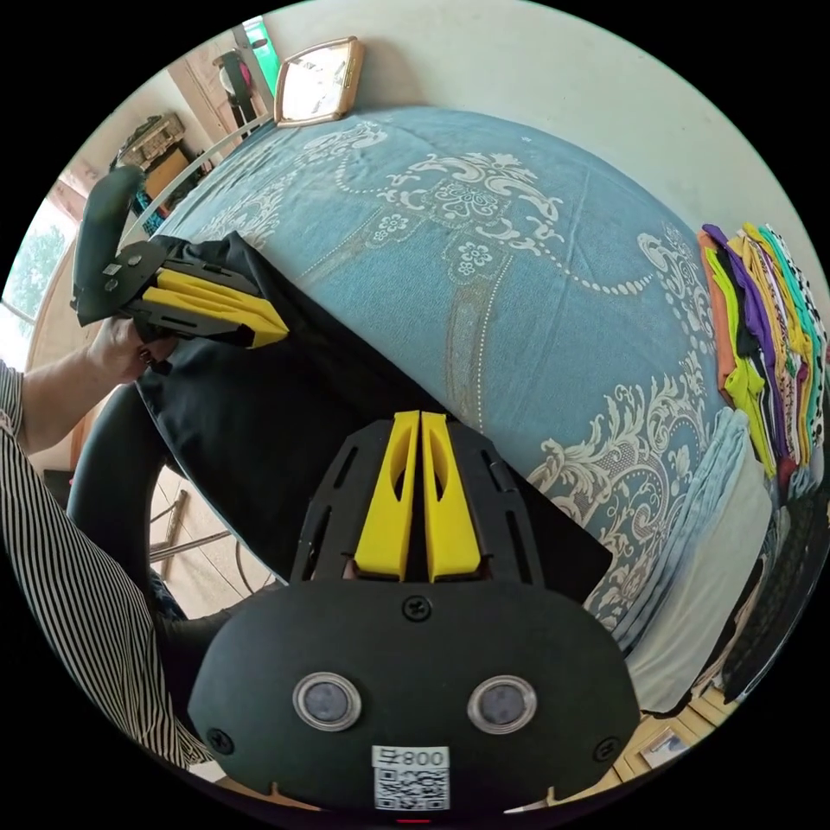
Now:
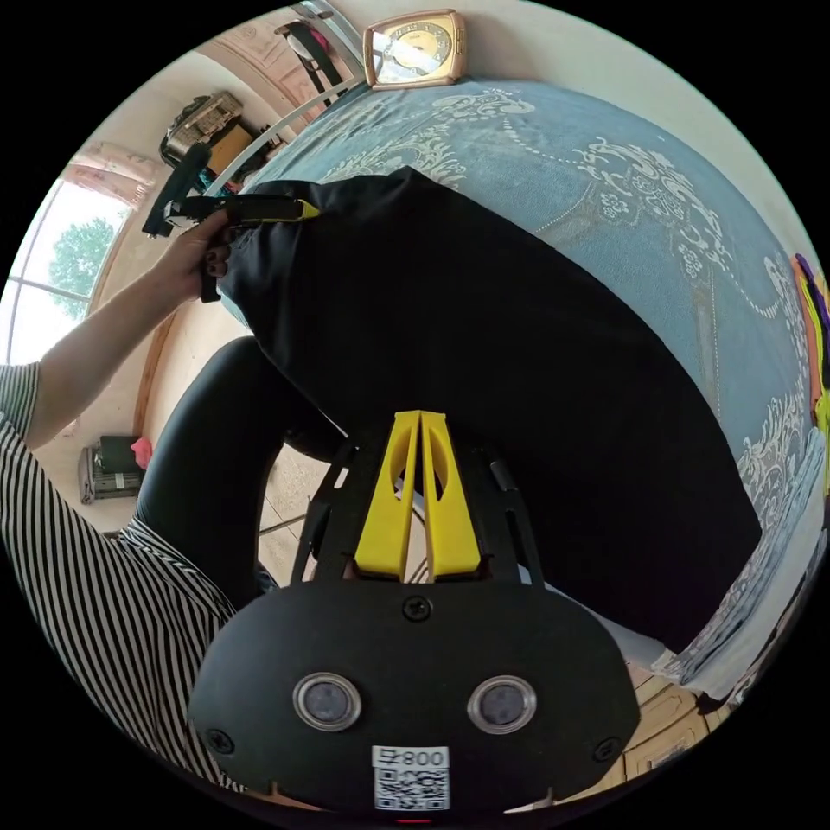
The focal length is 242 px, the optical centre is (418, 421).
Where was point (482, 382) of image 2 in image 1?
[228, 416]
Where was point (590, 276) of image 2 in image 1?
[324, 309]
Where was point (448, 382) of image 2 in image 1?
[212, 417]
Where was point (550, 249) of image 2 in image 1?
[299, 292]
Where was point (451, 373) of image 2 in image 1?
[214, 411]
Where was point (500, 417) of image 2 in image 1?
[236, 441]
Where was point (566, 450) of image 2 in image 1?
[277, 466]
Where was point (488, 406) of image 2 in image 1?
[230, 434]
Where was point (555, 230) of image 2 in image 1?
[315, 271]
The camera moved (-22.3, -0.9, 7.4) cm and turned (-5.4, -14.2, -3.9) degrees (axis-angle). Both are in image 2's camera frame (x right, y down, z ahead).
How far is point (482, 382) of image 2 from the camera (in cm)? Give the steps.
In image 1: (228, 416)
Lens distortion: too large to triangulate
Depth by eye ≈ 21.7 cm
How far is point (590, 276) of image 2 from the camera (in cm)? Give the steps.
In image 1: (324, 309)
Lens distortion: too large to triangulate
Depth by eye ≈ 19.4 cm
